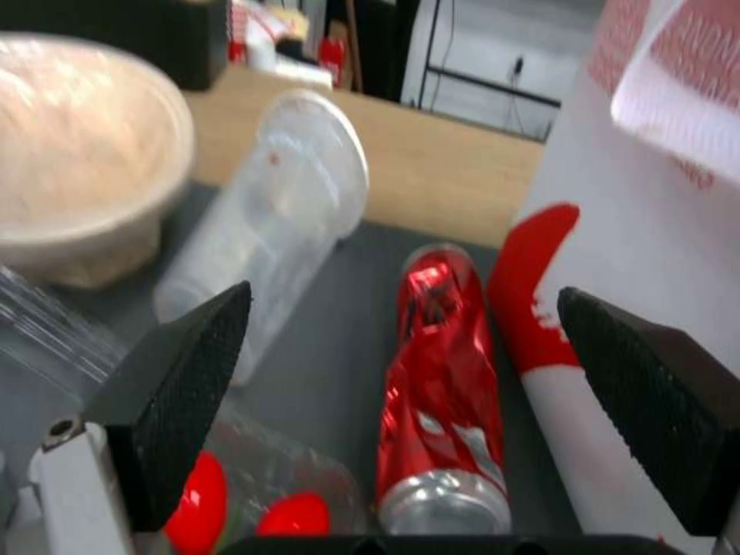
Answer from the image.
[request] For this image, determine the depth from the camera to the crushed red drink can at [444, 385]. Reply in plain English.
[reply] The z-distance from the camera to the crushed red drink can at [444, 385] is 18.3 centimetres.
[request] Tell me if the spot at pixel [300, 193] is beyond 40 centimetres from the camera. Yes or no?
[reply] No.
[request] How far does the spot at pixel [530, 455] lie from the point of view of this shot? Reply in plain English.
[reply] The depth of the spot at pixel [530, 455] is 22.2 centimetres.
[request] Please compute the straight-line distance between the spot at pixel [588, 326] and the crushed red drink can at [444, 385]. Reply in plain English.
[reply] The real-world distance between the spot at pixel [588, 326] and the crushed red drink can at [444, 385] is approximately 8.8 centimetres.
